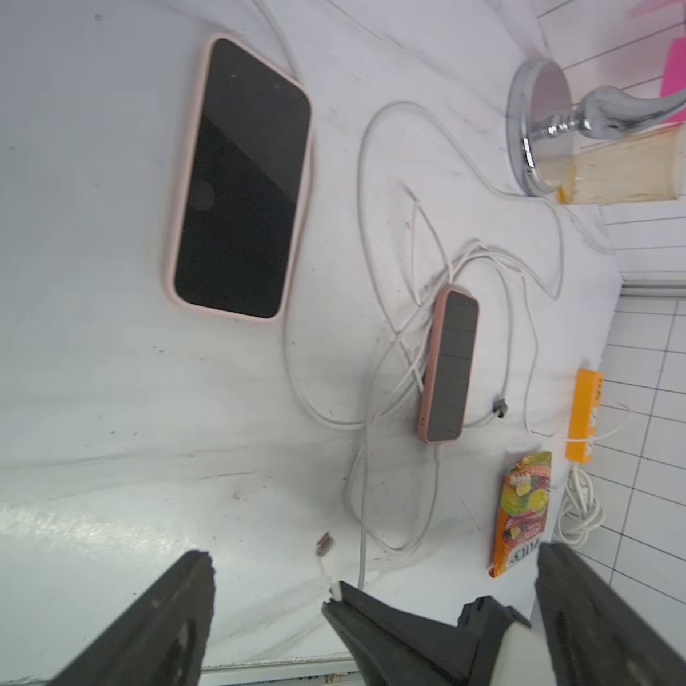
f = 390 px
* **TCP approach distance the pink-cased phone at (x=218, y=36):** 0.203 m.
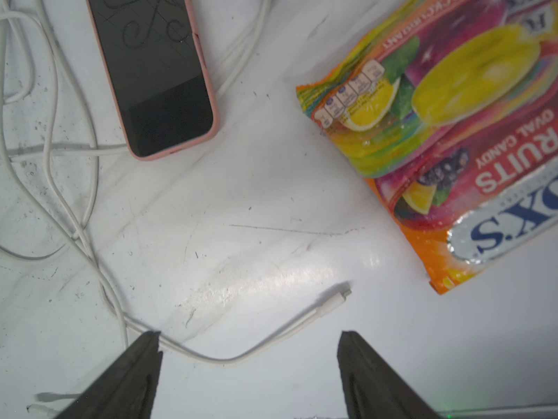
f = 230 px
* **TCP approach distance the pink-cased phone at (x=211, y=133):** 0.107 m.
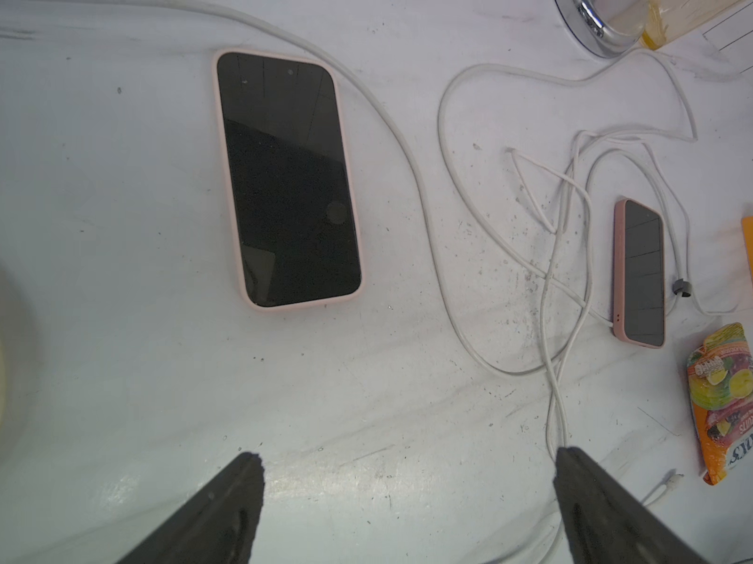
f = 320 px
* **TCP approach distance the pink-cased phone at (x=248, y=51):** 0.169 m.
